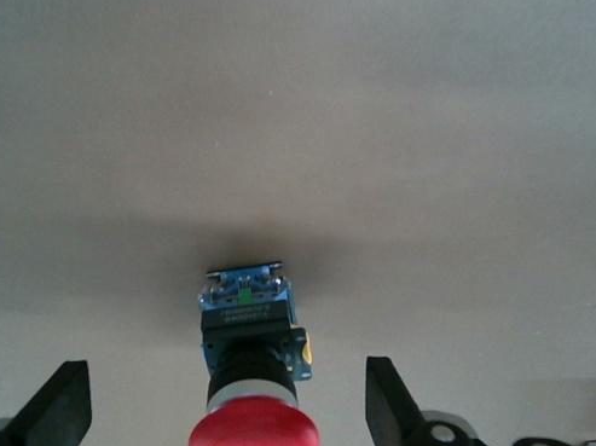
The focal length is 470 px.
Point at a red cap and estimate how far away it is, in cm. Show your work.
Position in the image: (258, 435)
Edges: (190, 436), (318, 436)
Span in the image = 318 − 190 = 128 px
True span ≈ 3.7 cm
Depth = focal length × true span / span in the image = 470 × 3.7 / 128 = 13.6 cm
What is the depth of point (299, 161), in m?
0.17
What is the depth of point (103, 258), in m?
0.19
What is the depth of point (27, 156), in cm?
16.9
